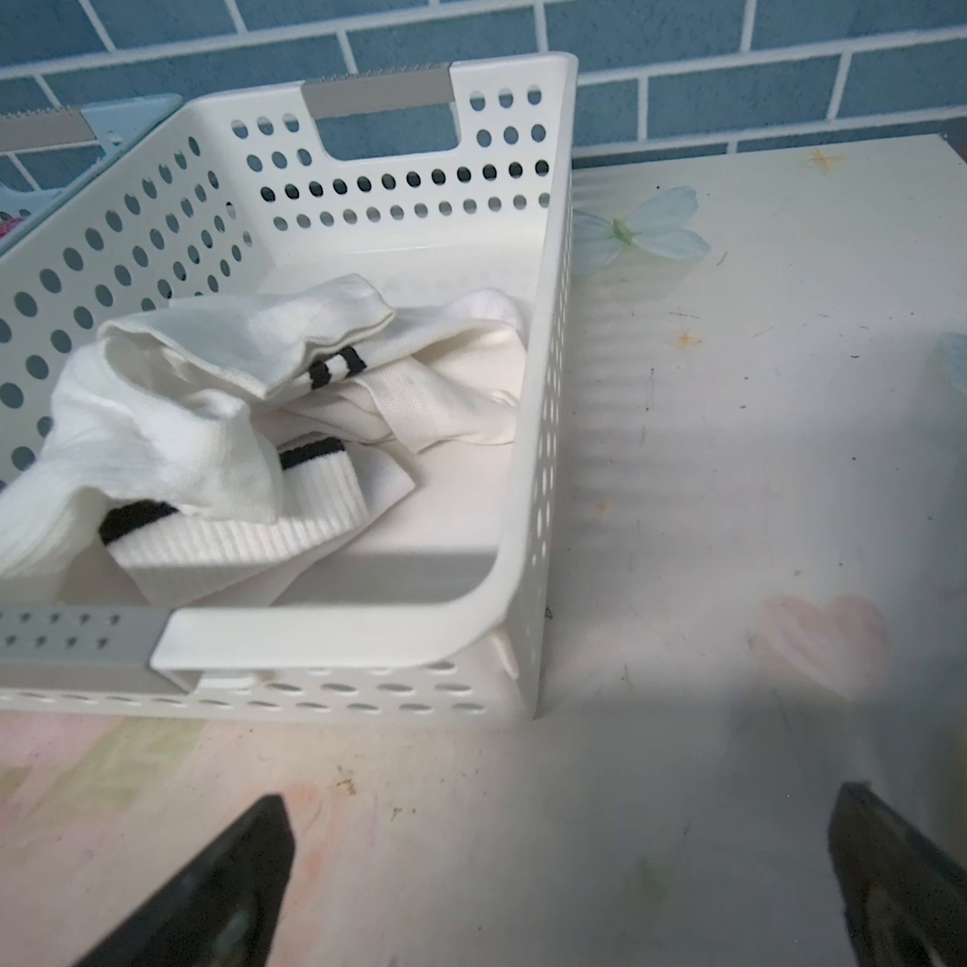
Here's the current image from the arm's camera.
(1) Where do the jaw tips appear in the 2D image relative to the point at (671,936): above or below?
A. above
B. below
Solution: A.
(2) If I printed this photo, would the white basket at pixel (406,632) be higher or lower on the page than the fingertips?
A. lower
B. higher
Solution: B.
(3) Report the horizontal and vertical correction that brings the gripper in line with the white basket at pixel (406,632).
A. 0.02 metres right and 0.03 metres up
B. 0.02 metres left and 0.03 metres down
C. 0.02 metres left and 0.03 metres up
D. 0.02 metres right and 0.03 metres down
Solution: C.
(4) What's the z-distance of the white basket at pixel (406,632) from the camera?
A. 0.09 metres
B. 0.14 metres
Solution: A.
